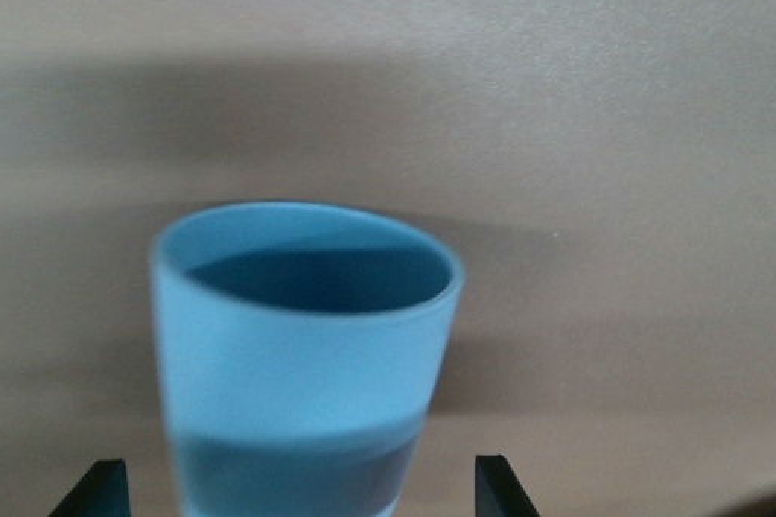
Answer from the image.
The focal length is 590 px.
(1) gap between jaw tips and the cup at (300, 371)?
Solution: 4.7 centimetres
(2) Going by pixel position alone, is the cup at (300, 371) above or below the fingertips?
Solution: above
